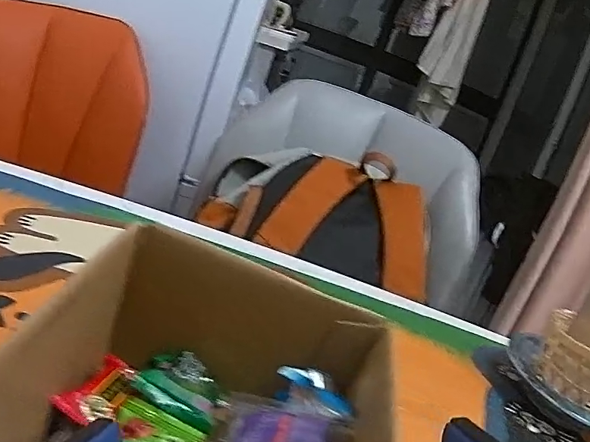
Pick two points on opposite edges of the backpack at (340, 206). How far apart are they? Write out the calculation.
Actual size ≈ 33.8 cm
Opposite edges: (228, 166), (426, 237)
Apparent size = √((426 − 228)² + (237 − 166)²) = 210 px
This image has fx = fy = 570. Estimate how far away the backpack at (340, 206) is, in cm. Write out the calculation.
Distance = focal length × actual size ÷ apparent size = 570 × 33.8 ÷ 210 = 91.7 cm
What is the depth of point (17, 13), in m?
0.932
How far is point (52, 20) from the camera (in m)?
0.969
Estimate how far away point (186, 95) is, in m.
1.105
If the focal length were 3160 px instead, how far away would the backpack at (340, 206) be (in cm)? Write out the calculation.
Distance = focal length × actual size ÷ apparent size = 3160 × 33.8 ÷ 210 = 508.6 cm
